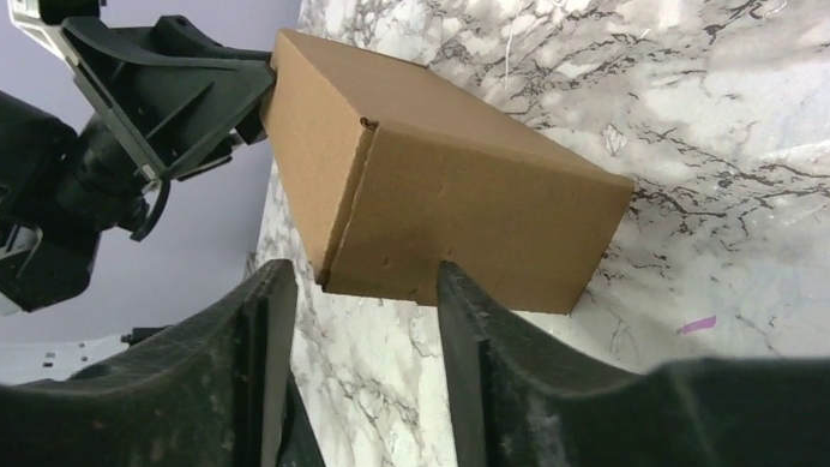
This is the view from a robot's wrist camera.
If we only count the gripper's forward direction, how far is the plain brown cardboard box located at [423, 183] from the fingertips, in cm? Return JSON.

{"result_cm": 1.2}

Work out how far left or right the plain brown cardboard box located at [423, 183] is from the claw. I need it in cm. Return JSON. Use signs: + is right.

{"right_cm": 1.6}

